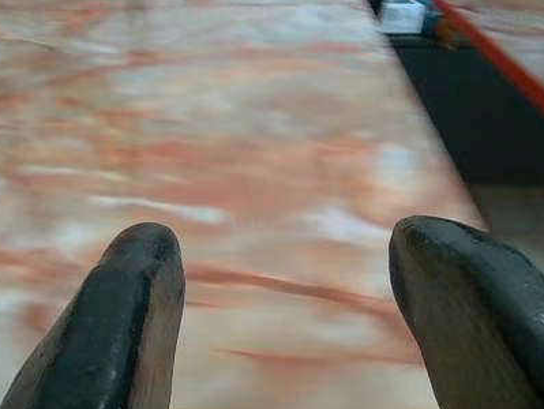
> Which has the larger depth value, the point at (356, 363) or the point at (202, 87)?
The point at (202, 87)
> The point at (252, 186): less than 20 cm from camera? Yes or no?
No
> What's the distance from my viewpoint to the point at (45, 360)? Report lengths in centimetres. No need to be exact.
6 cm
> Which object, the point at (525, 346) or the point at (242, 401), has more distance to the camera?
The point at (242, 401)
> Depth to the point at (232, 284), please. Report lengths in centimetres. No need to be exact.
23 cm
